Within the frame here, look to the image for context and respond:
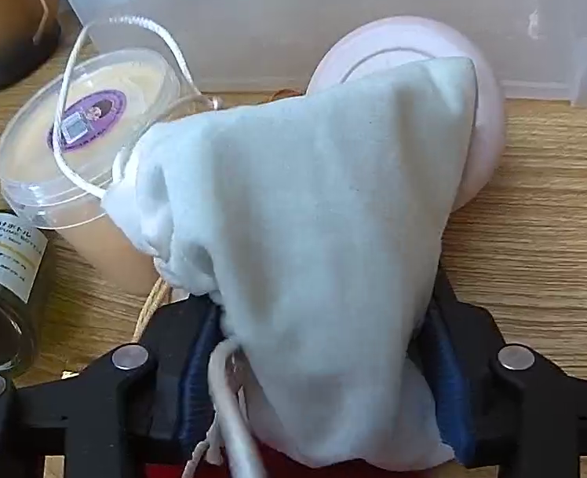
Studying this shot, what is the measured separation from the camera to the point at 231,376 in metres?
0.09

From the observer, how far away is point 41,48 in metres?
0.31

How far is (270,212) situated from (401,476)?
0.231 feet

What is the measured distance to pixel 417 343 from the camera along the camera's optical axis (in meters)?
0.10

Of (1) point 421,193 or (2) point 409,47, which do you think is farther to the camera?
(2) point 409,47

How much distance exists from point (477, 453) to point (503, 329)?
0.231 feet

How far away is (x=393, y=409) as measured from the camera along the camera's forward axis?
9.4 cm

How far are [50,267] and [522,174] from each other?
0.19 meters

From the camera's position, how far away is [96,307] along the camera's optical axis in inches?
6.83

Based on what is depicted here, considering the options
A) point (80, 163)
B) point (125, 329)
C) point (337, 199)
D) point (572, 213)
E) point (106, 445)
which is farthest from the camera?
point (125, 329)

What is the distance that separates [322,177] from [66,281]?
14.1 centimetres

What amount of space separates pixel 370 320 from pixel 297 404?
24 mm

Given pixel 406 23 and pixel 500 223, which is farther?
pixel 500 223

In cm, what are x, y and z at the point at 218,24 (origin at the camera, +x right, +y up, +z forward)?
(-3.3, 9.1, 19.2)

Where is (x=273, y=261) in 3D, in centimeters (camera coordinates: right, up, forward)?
(-0.4, -0.4, 9.1)

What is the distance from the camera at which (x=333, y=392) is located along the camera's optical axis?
9.4 cm

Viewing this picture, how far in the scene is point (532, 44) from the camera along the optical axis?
15.2 cm

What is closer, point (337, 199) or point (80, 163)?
point (337, 199)

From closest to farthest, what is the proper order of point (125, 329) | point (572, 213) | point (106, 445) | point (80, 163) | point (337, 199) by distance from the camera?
point (106, 445) < point (337, 199) < point (80, 163) < point (572, 213) < point (125, 329)

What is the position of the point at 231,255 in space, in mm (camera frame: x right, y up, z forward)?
(-11, -3, 89)

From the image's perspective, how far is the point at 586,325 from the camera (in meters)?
0.12

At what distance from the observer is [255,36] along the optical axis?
193 millimetres

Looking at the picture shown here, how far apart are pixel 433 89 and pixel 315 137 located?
0.03 metres
